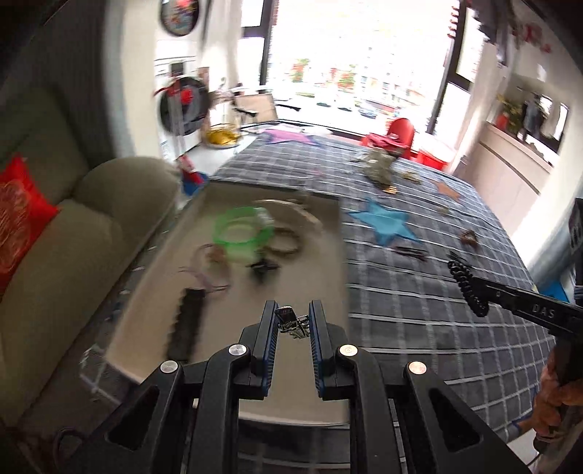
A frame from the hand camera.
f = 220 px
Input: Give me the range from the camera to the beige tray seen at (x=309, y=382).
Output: Roughly 7 inches from the viewpoint.
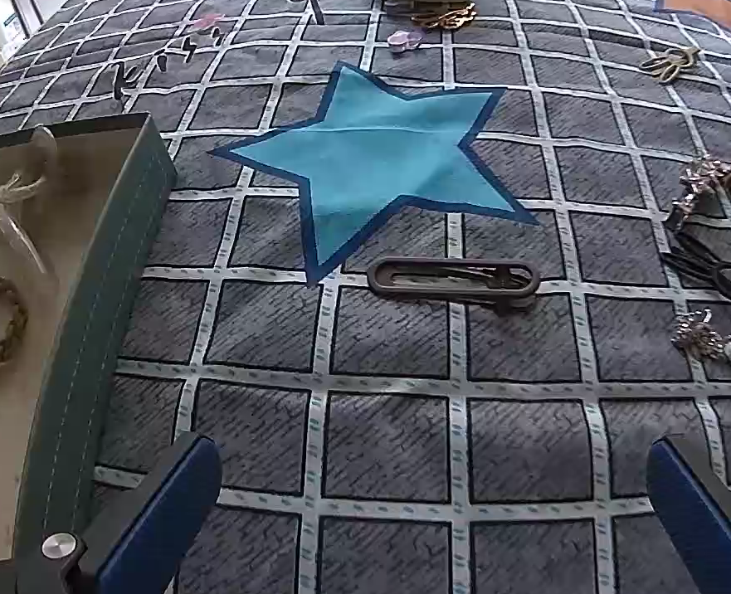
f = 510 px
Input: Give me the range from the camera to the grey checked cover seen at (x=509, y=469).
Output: Roughly 6 inches from the viewpoint.
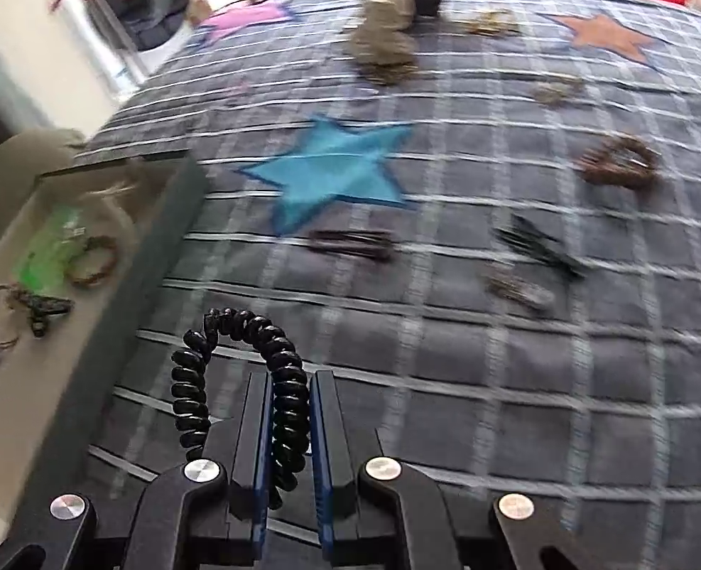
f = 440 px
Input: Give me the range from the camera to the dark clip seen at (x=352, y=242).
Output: Roughly 10 inches from the viewpoint.
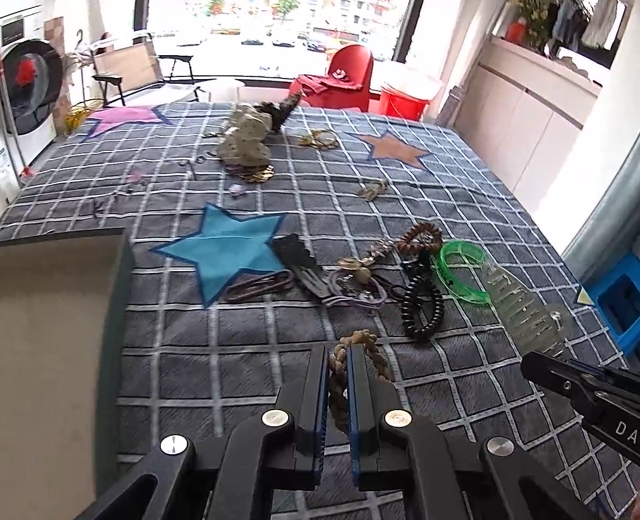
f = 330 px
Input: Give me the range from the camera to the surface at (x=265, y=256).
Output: Roughly 11 inches from the viewpoint.
